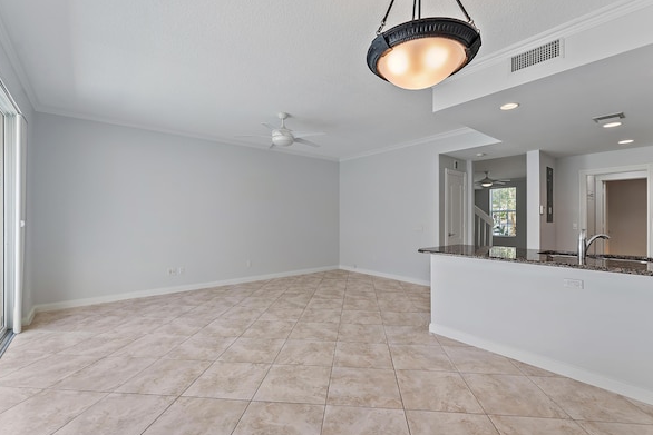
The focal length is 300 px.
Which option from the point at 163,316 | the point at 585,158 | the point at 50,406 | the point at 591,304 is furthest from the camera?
the point at 585,158

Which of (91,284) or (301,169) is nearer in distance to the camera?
(91,284)

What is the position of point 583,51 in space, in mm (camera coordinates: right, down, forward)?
(1760, -1139, 2104)

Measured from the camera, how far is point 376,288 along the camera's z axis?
17.5 ft

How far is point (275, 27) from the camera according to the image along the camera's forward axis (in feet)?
7.40

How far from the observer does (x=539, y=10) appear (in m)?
2.05

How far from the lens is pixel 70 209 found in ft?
13.7

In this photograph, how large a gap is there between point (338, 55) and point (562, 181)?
4.72 m

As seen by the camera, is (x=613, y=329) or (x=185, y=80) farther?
(x=185, y=80)

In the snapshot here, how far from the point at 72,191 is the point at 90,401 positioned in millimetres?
3263

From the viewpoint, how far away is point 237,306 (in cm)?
429

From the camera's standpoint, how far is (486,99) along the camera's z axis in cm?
269

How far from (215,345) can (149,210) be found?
2.80m

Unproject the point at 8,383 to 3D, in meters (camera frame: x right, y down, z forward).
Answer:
(-2.40, 1.25, 2.28)

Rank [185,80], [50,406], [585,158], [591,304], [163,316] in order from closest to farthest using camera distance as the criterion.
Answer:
[50,406]
[591,304]
[185,80]
[163,316]
[585,158]

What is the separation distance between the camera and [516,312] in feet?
9.18

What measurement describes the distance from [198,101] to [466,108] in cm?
304

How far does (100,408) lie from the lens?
200cm

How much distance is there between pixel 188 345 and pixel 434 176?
4.51m

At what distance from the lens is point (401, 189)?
19.5ft

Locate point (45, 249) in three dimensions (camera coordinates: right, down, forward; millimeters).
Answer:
(-3753, 430, 4027)

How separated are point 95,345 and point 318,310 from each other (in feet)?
7.98

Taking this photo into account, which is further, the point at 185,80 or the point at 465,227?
the point at 465,227
